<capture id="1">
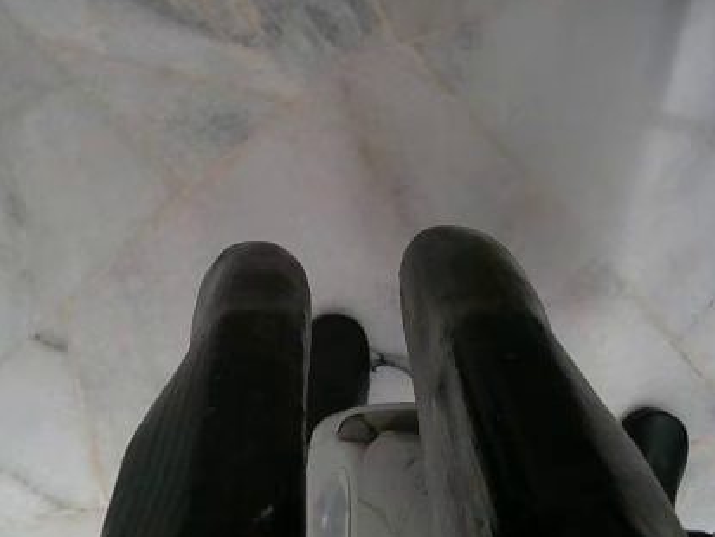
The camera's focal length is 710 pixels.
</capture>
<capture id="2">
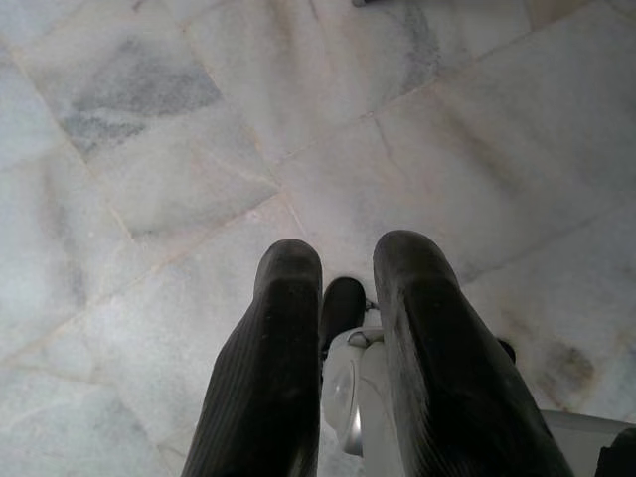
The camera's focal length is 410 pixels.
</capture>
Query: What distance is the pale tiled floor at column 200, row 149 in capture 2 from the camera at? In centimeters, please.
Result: Roughly 66.6 cm.
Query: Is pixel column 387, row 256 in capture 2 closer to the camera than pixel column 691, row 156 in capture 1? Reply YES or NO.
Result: YES.
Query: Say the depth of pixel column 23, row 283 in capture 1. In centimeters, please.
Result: Roughly 63.3 cm.
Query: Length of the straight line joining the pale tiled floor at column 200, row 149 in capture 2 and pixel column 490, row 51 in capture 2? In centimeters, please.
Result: Roughly 51.7 cm.
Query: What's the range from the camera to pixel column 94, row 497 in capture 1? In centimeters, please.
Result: Roughly 64.2 cm.
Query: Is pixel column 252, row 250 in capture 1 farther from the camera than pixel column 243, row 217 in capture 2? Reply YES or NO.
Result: NO.
